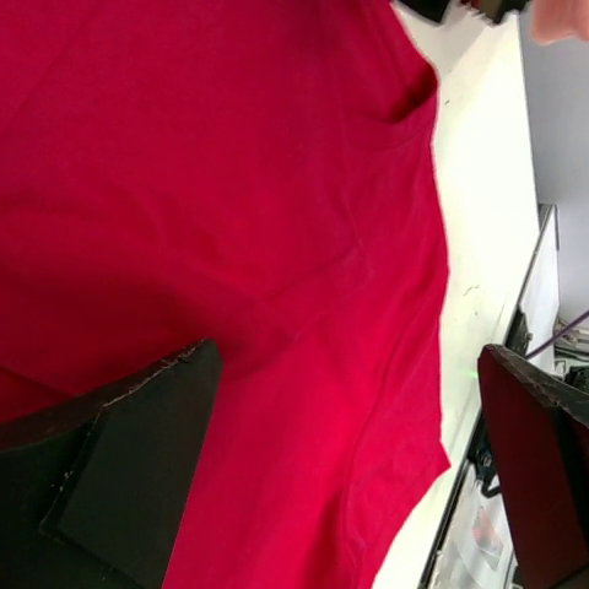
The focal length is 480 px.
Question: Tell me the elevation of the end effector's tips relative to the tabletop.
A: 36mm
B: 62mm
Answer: B

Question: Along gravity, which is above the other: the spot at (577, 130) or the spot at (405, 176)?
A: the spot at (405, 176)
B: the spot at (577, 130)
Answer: B

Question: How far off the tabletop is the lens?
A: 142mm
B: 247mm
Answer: A

